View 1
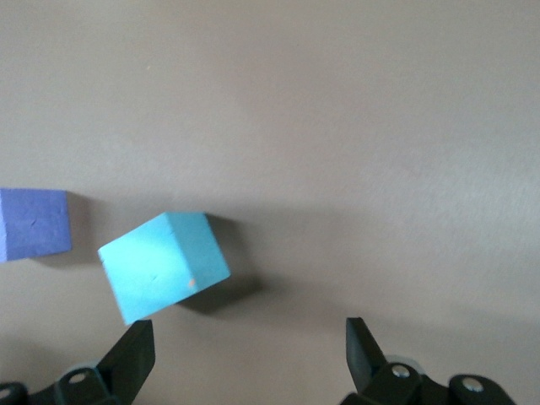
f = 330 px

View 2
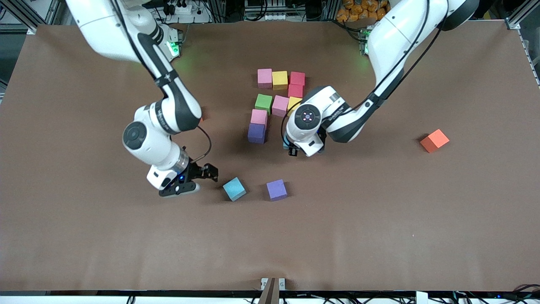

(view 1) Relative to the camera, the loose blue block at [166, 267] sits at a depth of 219 millimeters.
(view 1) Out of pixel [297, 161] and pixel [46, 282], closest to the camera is pixel [297, 161].
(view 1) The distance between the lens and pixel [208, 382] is 273 millimeters.
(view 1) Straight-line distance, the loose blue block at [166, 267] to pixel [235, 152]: 108 millimeters.
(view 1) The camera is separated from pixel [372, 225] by 244 millimeters.
